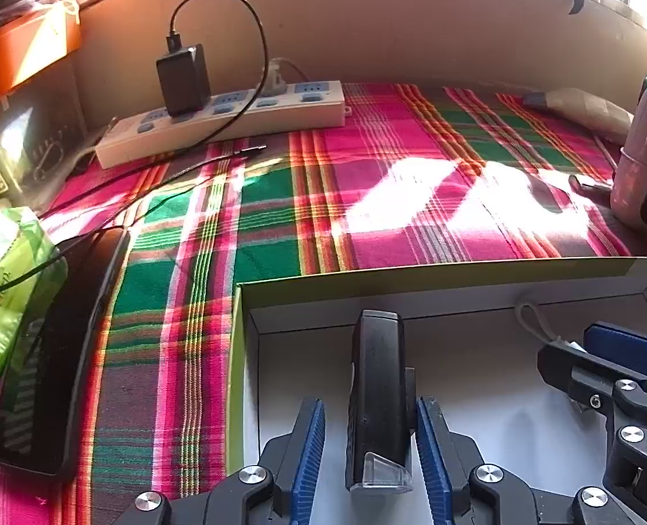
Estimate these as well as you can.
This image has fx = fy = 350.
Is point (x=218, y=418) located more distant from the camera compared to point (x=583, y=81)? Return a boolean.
False

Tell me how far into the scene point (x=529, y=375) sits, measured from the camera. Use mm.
133 millimetres.

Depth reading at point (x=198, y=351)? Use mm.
155 millimetres.

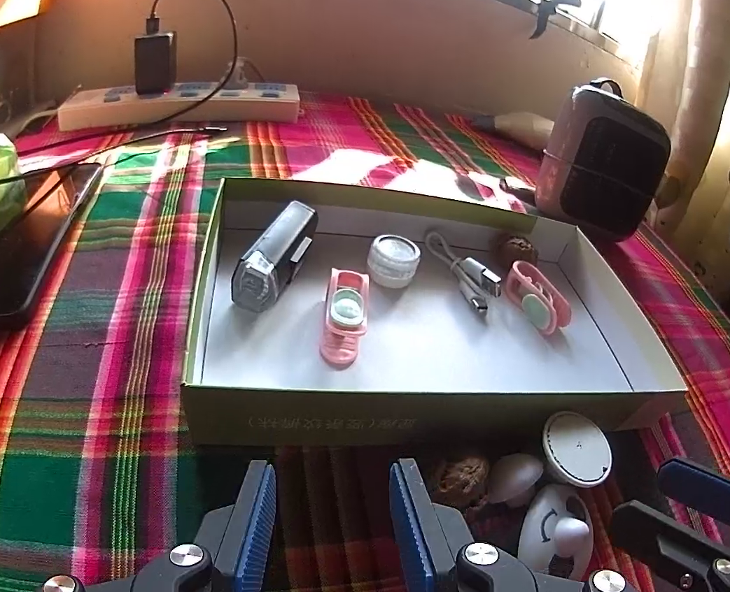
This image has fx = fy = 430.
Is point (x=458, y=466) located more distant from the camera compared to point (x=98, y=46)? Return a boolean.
False

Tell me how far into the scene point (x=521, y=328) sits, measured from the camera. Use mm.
236 millimetres.

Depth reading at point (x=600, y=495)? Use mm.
164 millimetres.

